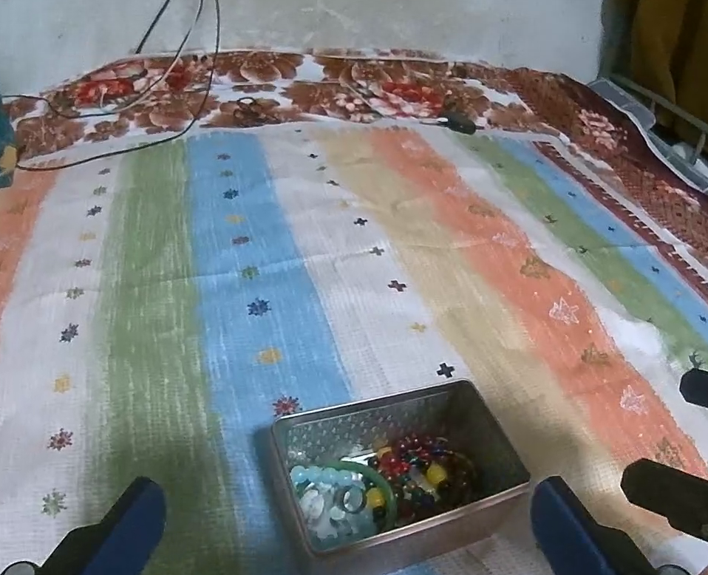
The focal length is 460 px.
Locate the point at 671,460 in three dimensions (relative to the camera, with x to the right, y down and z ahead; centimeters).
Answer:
(30.6, 15.1, 33.2)

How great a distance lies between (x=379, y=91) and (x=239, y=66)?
1.052 feet

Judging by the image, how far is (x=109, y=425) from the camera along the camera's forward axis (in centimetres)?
30.1

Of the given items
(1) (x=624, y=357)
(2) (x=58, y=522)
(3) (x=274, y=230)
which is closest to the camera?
(2) (x=58, y=522)

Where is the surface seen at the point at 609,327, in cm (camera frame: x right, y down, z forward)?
(30.1, 3.8, 47.6)

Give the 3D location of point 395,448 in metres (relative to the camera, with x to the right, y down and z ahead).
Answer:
(0.031, 0.118, 0.319)

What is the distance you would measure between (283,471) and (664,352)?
1.547 ft

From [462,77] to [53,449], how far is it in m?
1.161

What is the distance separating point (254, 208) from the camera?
564mm

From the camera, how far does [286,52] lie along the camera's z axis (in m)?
0.971

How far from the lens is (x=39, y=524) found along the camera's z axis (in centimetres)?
22.4

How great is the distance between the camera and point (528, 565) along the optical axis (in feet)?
0.790

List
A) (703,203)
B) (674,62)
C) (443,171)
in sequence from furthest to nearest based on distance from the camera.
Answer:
(674,62) → (703,203) → (443,171)

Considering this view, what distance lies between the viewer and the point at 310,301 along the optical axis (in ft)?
1.447

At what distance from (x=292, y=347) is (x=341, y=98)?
691 millimetres

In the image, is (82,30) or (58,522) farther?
(82,30)

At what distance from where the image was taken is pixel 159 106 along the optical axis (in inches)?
32.08

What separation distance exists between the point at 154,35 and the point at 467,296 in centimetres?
92.3

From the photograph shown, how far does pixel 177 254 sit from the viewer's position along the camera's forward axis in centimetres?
47.9

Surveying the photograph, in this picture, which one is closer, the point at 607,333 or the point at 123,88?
the point at 607,333

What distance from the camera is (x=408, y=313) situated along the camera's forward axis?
17.42 inches

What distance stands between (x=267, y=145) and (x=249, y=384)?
48.7 centimetres

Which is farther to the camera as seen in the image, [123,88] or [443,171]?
[123,88]
